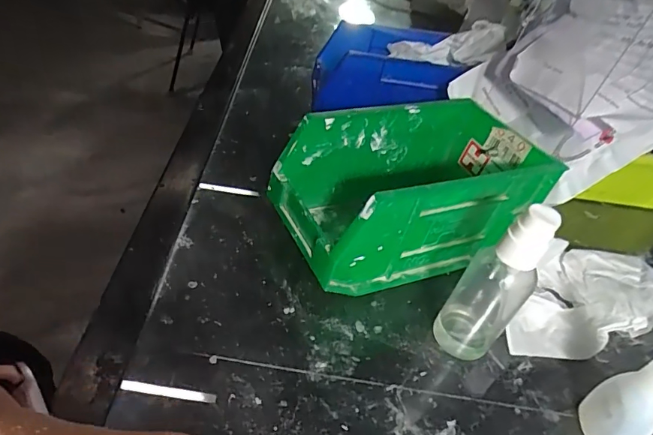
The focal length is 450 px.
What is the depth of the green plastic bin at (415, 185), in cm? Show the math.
Edges: (267, 198), (567, 168)
Physical span ≈ 22.1 cm
Apparent span = sqrt((567 - 267)^2 + (198 - 168)^2) = 301 px
Distance = focal length * physical span / apparent span = 450 * 22.1 / 301 = 33.0 cm
